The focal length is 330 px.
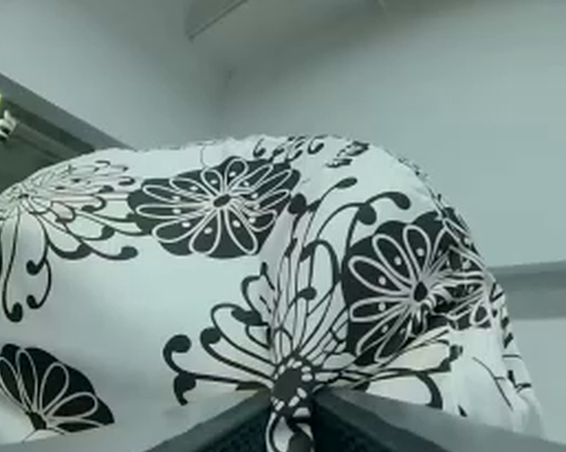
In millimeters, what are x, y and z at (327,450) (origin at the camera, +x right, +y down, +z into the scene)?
(12, 65, 85)

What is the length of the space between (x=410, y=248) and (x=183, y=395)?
99 millimetres

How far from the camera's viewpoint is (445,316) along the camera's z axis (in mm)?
109

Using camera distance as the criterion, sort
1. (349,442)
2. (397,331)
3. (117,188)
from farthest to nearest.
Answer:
(117,188), (397,331), (349,442)

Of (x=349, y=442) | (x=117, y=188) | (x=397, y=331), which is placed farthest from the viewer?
(x=117, y=188)

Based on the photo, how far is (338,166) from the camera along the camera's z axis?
0.445 ft

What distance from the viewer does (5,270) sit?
126 mm

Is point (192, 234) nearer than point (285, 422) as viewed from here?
No

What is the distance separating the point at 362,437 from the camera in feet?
0.23

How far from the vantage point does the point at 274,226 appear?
0.14 meters

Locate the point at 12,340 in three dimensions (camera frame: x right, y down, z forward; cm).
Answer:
(-12.0, 5.0, 12.2)

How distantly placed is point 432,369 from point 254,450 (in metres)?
0.06

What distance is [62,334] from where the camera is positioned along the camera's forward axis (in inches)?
4.75

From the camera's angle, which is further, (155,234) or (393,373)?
(155,234)

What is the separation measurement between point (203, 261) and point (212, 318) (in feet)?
0.08

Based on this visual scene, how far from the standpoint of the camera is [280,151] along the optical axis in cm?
16.1

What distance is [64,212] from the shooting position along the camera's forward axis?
137 millimetres

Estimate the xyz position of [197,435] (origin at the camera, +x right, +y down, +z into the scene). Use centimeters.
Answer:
(-2.2, 5.2, 7.4)

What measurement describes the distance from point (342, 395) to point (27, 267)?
0.450 feet

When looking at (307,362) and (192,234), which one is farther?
(192,234)

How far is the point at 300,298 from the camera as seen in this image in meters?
0.11

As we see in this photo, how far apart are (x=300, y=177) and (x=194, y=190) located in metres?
0.05

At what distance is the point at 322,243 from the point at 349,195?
2.2cm
